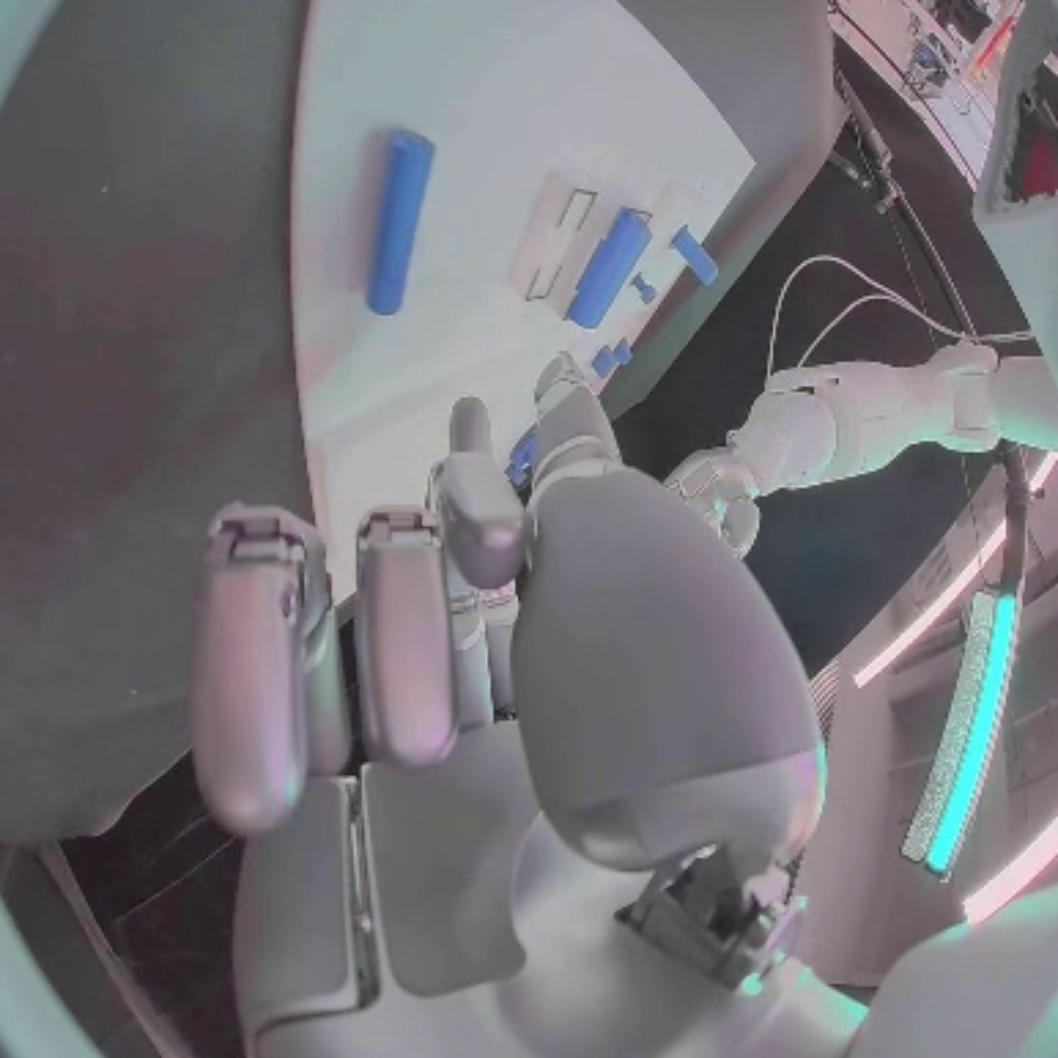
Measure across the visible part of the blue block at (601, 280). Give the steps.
Real size ≈ 6.3 cm
Endpoints: (577, 321), (642, 213)
Size in pixels = sqrt((642 - 577)^2 + (321 - 213)^2) = 126 px
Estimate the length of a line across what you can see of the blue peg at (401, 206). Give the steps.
Real size ≈ 4.9 cm
Endpoints: (386, 315), (412, 133)
Size in pixels = sqrt((412 - 386)^2 + (315 - 133)^2) = 184 px
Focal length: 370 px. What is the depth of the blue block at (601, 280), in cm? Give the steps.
Distance from the camera = focal length * real size / size in pixels = 370 * 6.3 / 126 = 18.5 cm
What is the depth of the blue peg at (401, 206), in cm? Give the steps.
Distance from the camera = focal length * real size / size in pixels = 370 * 4.9 / 184 = 9.9 cm
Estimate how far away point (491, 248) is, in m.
0.152
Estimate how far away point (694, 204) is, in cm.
25.3
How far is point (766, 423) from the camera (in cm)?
36.8
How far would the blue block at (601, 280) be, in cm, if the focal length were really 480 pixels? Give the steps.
Distance from the camera = focal length * real size / size in pixels = 480 * 6.3 / 126 = 24.0 cm
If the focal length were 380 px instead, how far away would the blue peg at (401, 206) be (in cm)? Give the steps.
Distance from the camera = focal length * real size / size in pixels = 380 * 4.9 / 184 = 10.1 cm
